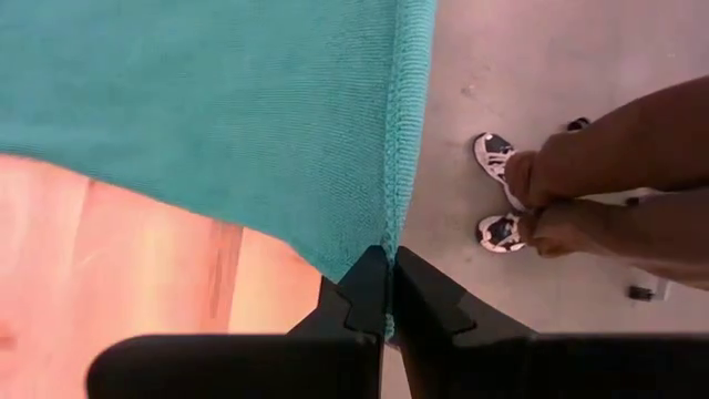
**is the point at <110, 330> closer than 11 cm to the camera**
Nope

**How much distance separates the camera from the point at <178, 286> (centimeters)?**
21.0 cm

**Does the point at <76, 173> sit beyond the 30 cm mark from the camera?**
Nope

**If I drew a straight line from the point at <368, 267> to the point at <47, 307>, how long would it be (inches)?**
8.0 in

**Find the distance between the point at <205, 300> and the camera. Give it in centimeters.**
21.4 cm

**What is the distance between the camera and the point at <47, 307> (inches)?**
7.6 in

